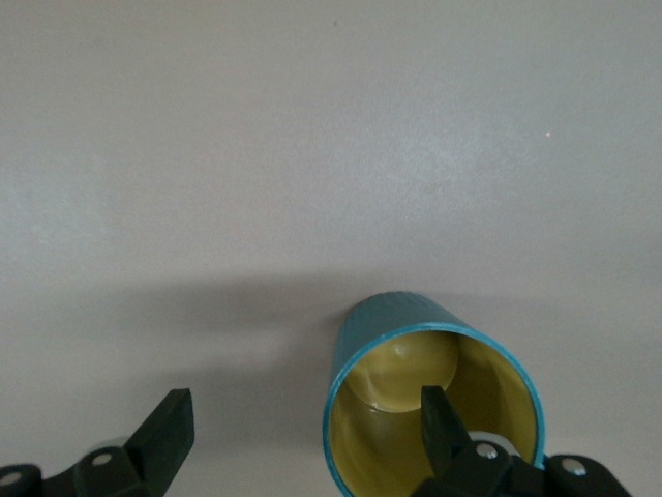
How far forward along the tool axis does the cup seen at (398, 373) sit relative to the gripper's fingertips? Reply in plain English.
6.5 centimeters or so.

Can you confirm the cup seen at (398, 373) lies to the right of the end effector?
yes

